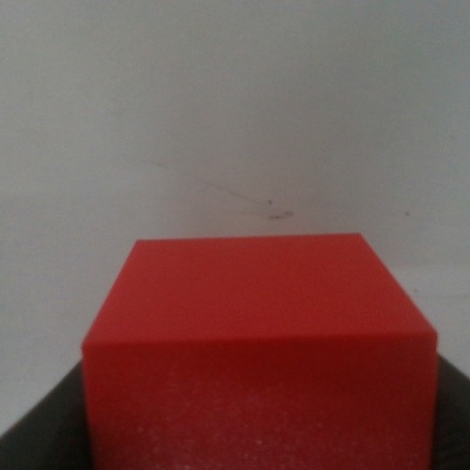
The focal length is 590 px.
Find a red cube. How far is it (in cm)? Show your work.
Location: (260, 359)
Opposite edges: (82, 351), (435, 351)
Span in the image = 435 - 82 = 353 px
Physical span ≈ 5.2 cm
Distance from the camera = focal length × physical span / span in the image = 590 × 5.2 / 353 = 8.7 cm
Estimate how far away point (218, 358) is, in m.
0.086
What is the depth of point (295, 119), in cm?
15.0
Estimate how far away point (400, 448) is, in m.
0.091
